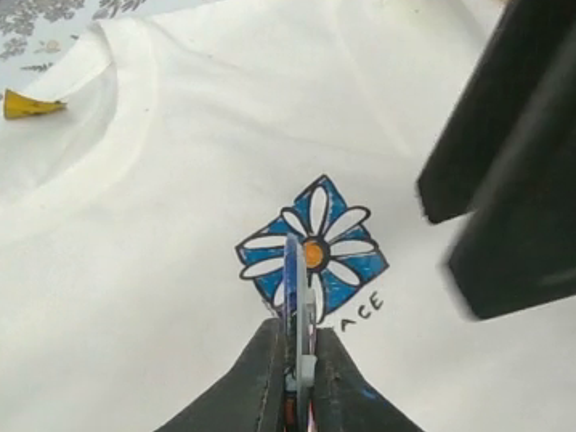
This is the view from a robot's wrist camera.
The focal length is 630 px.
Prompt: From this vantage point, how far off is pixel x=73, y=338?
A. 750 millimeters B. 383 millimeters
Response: B. 383 millimeters

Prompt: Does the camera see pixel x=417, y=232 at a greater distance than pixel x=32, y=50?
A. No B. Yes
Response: A. No

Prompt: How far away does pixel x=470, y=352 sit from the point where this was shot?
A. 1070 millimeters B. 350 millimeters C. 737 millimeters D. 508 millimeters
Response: B. 350 millimeters

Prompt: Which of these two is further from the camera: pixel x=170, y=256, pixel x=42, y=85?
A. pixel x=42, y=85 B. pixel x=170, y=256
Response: A. pixel x=42, y=85

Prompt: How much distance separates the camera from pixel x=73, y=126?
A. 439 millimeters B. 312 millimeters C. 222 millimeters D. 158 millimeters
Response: A. 439 millimeters

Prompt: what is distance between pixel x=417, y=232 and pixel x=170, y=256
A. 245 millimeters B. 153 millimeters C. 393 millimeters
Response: B. 153 millimeters

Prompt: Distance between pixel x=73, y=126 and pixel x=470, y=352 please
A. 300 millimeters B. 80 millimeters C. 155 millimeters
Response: A. 300 millimeters

